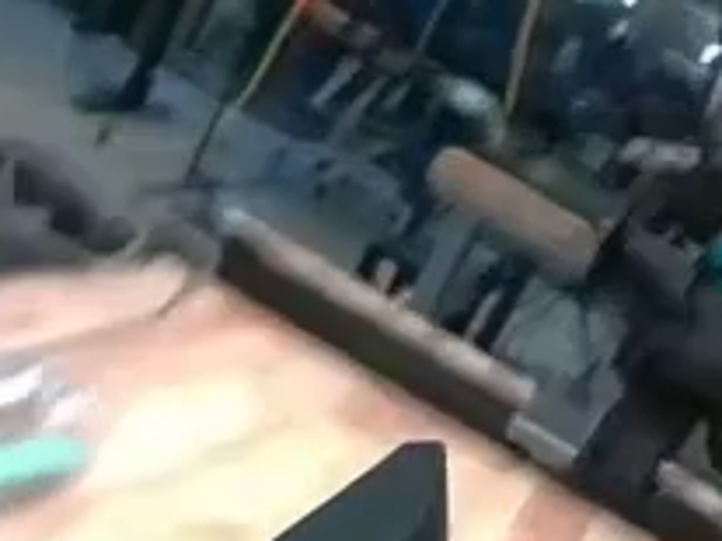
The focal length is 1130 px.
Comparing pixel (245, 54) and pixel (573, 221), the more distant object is pixel (245, 54).
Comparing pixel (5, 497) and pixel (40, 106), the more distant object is pixel (40, 106).
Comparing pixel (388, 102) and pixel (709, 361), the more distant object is pixel (388, 102).
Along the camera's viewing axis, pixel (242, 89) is 5.02 m out.
